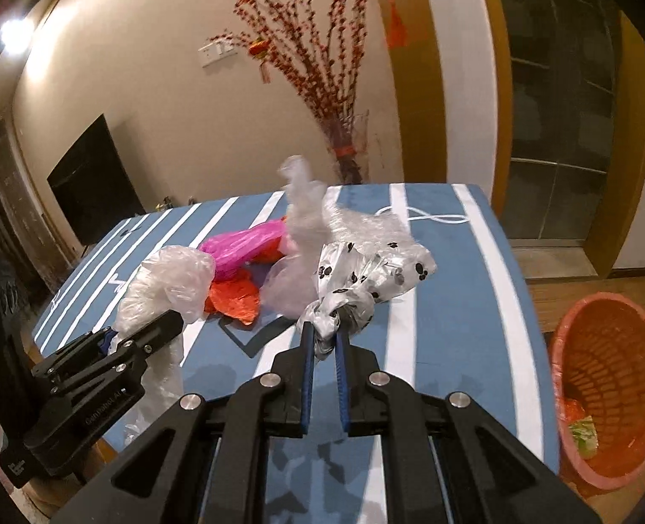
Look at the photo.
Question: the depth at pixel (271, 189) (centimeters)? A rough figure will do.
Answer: Roughly 105 centimetres

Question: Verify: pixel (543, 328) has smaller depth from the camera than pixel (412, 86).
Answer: No

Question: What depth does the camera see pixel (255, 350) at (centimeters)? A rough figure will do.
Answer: Roughly 27 centimetres

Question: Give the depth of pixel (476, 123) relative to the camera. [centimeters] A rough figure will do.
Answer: Roughly 68 centimetres

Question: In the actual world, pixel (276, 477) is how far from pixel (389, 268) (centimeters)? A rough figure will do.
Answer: Roughly 20 centimetres

